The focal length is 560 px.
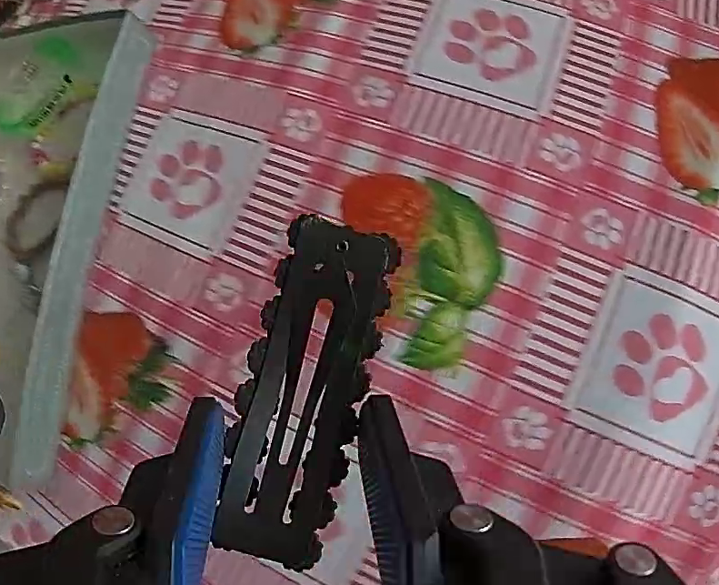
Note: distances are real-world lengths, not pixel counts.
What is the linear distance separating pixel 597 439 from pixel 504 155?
135 millimetres

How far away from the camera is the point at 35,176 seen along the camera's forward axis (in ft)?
1.02

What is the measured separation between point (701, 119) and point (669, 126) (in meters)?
0.02

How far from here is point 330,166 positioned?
0.891ft

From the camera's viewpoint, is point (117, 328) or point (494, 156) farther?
point (117, 328)

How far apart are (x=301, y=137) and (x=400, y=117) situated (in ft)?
0.17

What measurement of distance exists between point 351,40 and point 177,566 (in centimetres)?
27.6

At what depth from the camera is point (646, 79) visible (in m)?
0.24

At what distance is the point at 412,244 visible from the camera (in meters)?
0.26

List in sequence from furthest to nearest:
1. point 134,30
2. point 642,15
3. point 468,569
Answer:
point 134,30, point 642,15, point 468,569

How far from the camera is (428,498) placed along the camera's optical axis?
8.5cm

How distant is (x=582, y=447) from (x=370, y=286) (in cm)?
15.4

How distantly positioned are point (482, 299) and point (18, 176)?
298 millimetres

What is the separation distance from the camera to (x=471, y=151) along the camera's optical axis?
256 mm

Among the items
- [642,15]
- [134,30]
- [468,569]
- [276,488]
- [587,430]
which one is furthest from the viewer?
[134,30]

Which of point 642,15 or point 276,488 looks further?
point 642,15

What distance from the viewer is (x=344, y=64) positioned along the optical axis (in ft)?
0.92

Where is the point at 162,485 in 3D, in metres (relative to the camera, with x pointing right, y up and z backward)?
(-0.032, -0.032, -0.085)

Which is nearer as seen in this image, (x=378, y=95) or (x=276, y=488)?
(x=276, y=488)

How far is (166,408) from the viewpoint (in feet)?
0.89

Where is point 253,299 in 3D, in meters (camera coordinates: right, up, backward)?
(-0.052, -0.004, -0.269)

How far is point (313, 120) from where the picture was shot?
0.912ft

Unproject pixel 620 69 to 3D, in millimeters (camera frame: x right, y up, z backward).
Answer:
(135, 109, -245)
